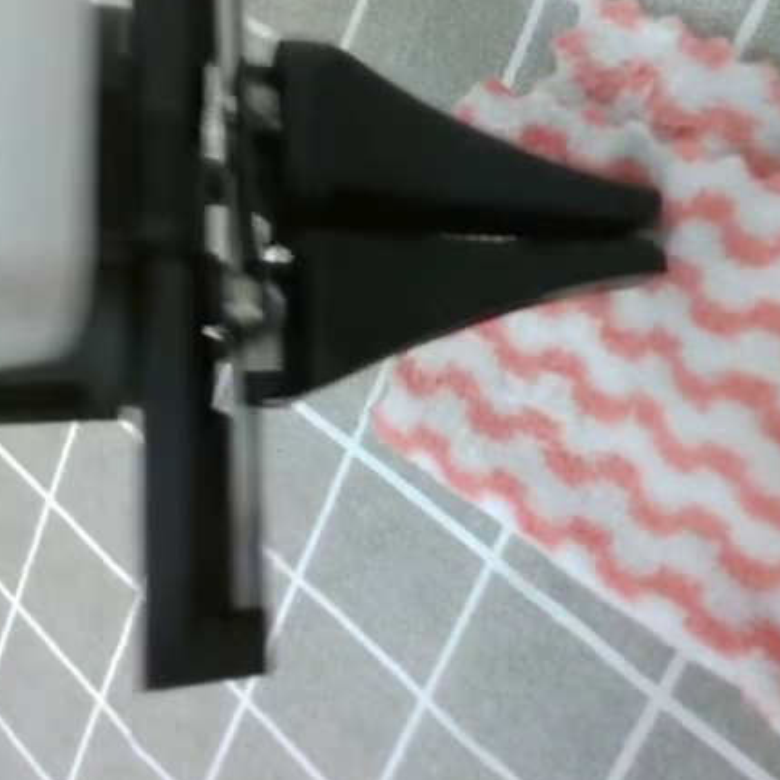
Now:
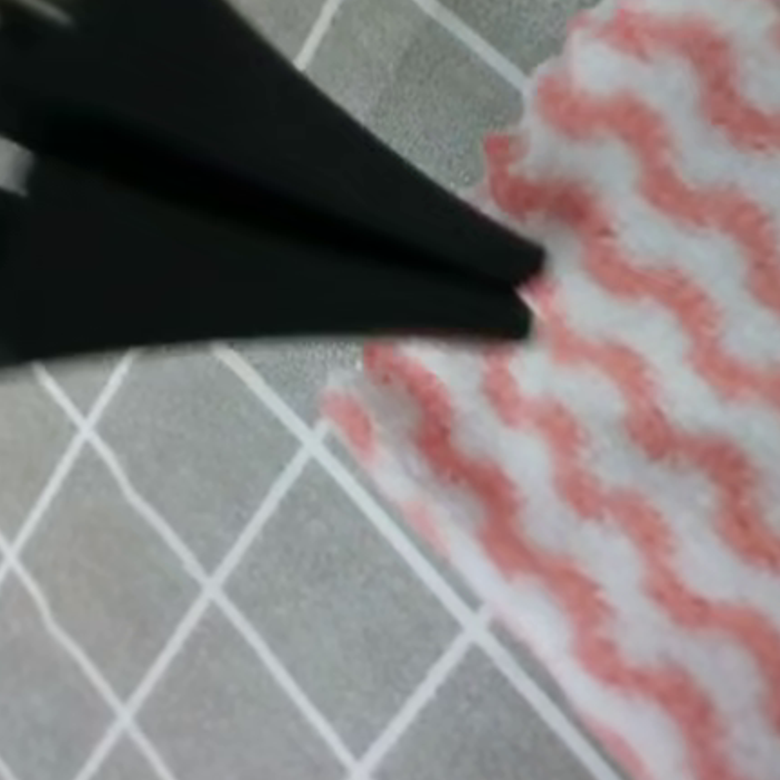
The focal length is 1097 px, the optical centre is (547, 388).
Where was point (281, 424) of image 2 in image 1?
[329, 438]
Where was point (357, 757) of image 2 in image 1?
[421, 685]
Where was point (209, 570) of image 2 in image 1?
[293, 565]
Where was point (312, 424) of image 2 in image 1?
[351, 433]
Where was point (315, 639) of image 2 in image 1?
[379, 599]
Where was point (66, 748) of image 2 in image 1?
[207, 734]
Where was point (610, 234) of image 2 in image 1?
hidden
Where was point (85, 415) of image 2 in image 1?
hidden
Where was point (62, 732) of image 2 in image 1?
[202, 722]
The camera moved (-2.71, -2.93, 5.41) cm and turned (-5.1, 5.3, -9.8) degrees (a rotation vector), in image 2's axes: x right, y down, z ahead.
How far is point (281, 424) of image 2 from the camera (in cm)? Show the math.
Match in image 1: (329, 438)
Lens distortion: small
With the camera's turn undone = (329, 438) rotated by (5.1, -5.3, 9.8) degrees = (224, 293)
Disparity in y = 293 - 424 = -131 px
Pixels from centre = 293 - 388 = -95 px
Depth = (focal length * move down - pixels from centre * move ahead) / disparity = (1097 * (-2.93) - (-95) * 5.41) / (-131) = (-3214.21 - (-513.95)) / (-131) = -2700.26 / (-131) = 20.6 cm
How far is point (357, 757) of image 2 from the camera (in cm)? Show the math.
Match in image 1: (421, 685)
Lens distortion: small
With the camera's turn undone = (421, 685) rotated by (5.1, -5.3, 9.8) degrees = (280, 553)
Disparity in y = 553 - 757 = -204 px
Pixels from centre = 553 - 388 = 165 px
Depth = (focal length * move down - pixels from centre * move ahead) / disparity = (1097 * (-2.93) - 165 * 5.41) / (-204) = (-3214.21 - 892.65) / (-204) = -4106.86 / (-204) = 20.1 cm
